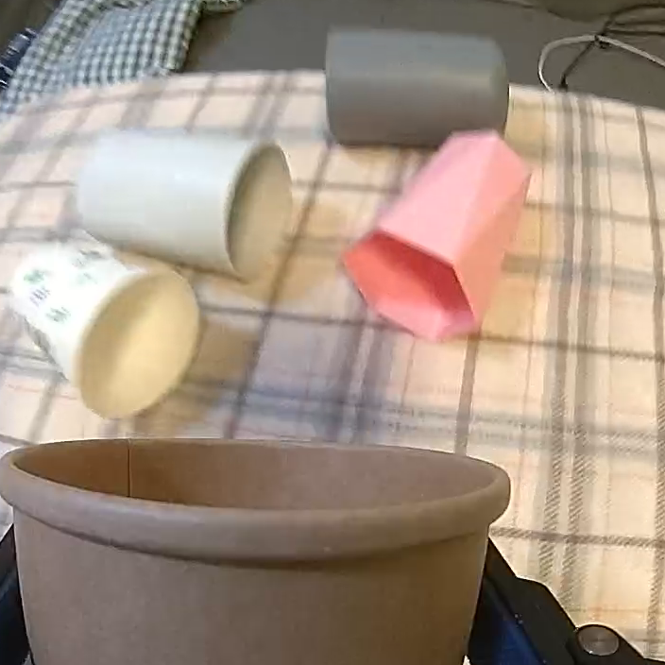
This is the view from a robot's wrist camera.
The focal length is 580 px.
<question>Tapping the pink cup seen at x=439, y=239 on its left edge sends it which way, away from the centre or toward the centre of the image?</question>
<answer>Away from the centre</answer>
<question>In a list sorted by decreasing x-coordinate, would an object exactly at the image centre come after or before the printed white paper cup seen at x=109, y=324?</question>
<answer>Before</answer>
<question>Tallying items from right to left across the image, does the grey cup seen at x=416, y=88 get tallied before the printed white paper cup seen at x=109, y=324?</question>
<answer>Yes</answer>
<question>If this photo is mirrored horizontally, which side of the plain white cup seen at x=184, y=201 will the pink cup seen at x=439, y=239 be on, left or right?</question>
<answer>Left</answer>
<question>To crop away whatever lies beyond the grey cup seen at x=416, y=88, on the side opposite the plain white cup seen at x=184, y=201, which edge of the image would you trim, right or left?</question>
<answer>Right</answer>
